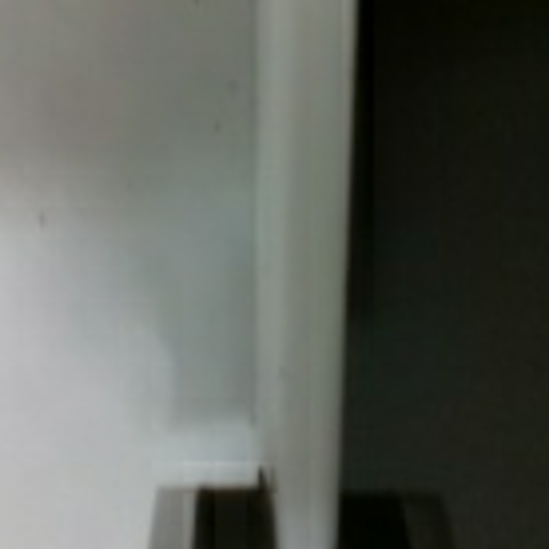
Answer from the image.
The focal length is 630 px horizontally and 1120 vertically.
Euclidean point [419, 204]–point [483, 236] (centimeters): 1.1
point [423, 224] distance from viewpoint (centimeters): 10.1
point [379, 157] to point [439, 137] dist (centimeters): 0.9
distance camera to point [507, 264] (centimeters): 10.4
